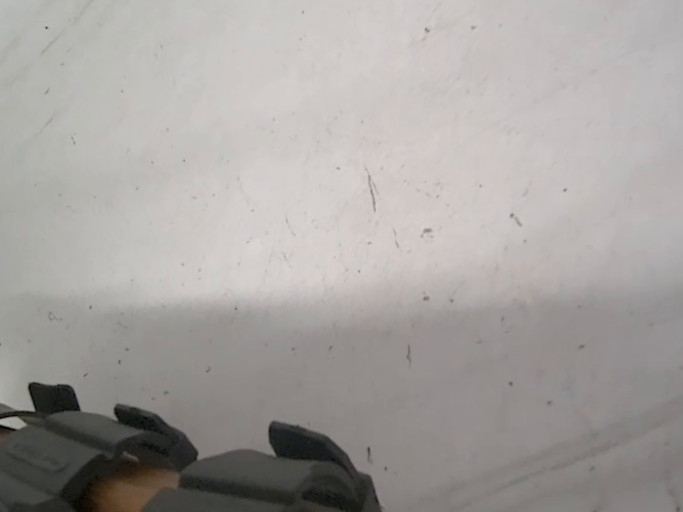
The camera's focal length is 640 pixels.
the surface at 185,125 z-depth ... 286 millimeters
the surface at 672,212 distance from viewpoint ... 175 millimeters
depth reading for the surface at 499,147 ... 206 millimeters
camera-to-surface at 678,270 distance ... 170 millimeters
